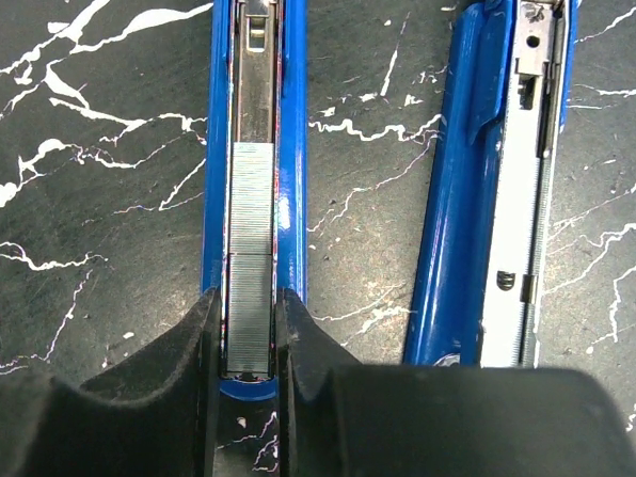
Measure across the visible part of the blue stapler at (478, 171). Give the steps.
Actual size ≈ 3.6 cm
Edge pixels: (434, 166), (551, 180)
Apparent size = √((551 − 434)² + (180 − 166)²) = 118 px
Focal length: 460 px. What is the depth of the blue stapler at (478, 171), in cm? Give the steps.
Depth = focal length × actual size ÷ apparent size = 460 × 3.6 ÷ 118 = 14.0 cm
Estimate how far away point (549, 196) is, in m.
0.134
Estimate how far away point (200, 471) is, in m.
0.111
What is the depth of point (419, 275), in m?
0.159
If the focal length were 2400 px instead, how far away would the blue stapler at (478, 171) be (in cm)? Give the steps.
Depth = focal length × actual size ÷ apparent size = 2400 × 3.6 ÷ 118 = 73.2 cm
